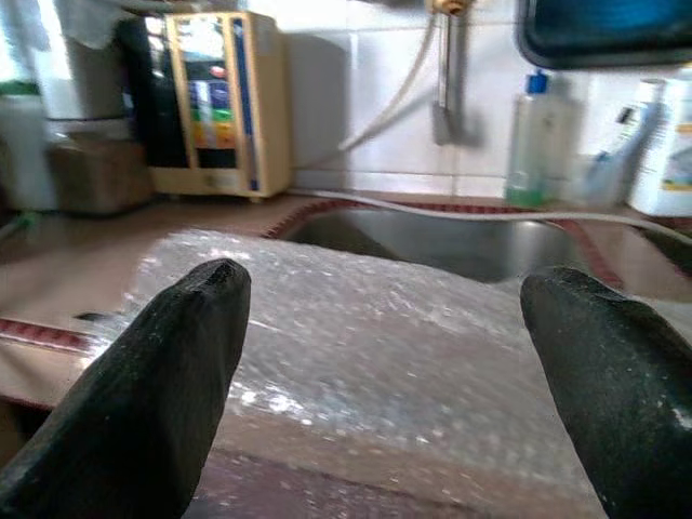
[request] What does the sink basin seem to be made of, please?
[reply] It seems to be made of stainless steel.
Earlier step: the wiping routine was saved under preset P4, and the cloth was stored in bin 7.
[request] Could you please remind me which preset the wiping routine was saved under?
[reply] Preset P4
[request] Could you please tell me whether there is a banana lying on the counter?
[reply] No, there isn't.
[request] How far is point column 376, row 370 from where the picture was taken?
[reply] 29.0cm
[request] What is the distance between the camera and point column 451, row 442?
[reply] 24.6cm
[request] please estimate depth for the spot at column 222, row 103
[reply] 66.4cm
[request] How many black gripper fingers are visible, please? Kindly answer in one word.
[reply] Two
